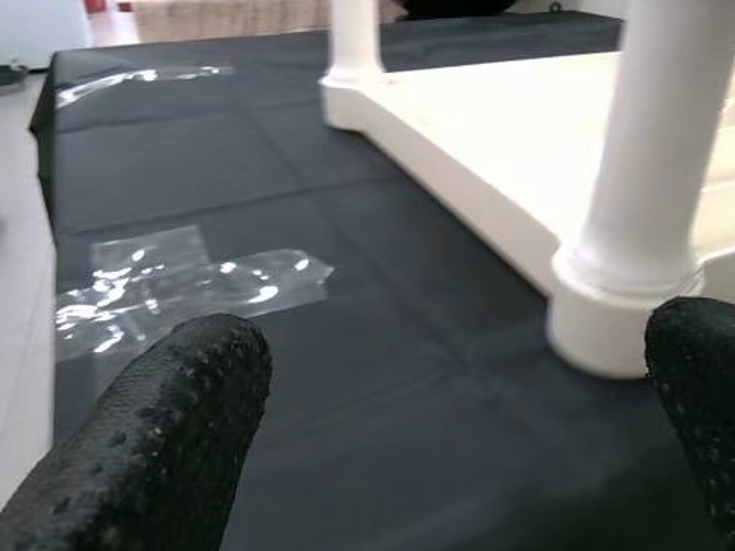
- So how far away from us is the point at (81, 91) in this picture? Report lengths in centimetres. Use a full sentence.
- The camera's distance to the point at (81, 91) comes out to 62.0 centimetres.
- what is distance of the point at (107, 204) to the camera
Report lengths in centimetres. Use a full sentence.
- From the lens, the point at (107, 204) is about 40.3 centimetres away.
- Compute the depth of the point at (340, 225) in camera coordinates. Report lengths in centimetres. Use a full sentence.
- From the viewpoint of this photo, the point at (340, 225) is 36.7 centimetres away.
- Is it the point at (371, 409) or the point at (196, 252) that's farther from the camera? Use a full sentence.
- Of the point at (371, 409) and the point at (196, 252), the one farther from the camera is the point at (196, 252).
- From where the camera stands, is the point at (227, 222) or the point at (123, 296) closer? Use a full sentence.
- Comparing the point at (227, 222) with the point at (123, 296), the nearer to the camera is the point at (123, 296).
